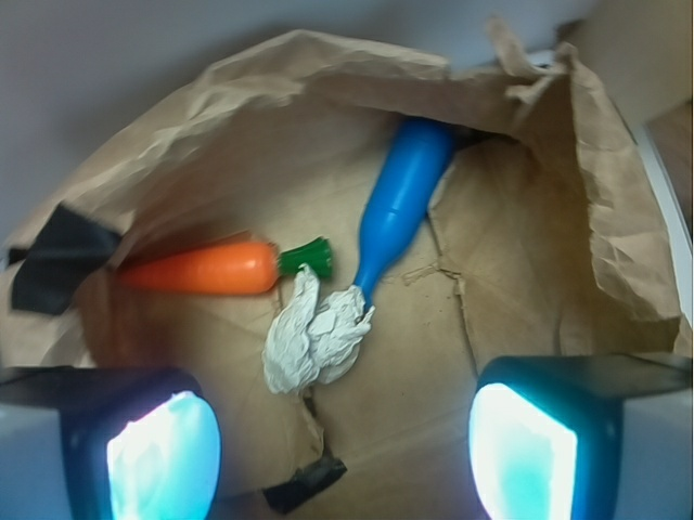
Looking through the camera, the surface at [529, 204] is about 0.210m away.
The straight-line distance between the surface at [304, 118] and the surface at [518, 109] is 0.106m.
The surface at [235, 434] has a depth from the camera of 0.208m.
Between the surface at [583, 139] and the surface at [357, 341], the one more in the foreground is the surface at [583, 139].
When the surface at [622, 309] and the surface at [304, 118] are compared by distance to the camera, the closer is the surface at [622, 309].
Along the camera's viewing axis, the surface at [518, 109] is 0.125m out.
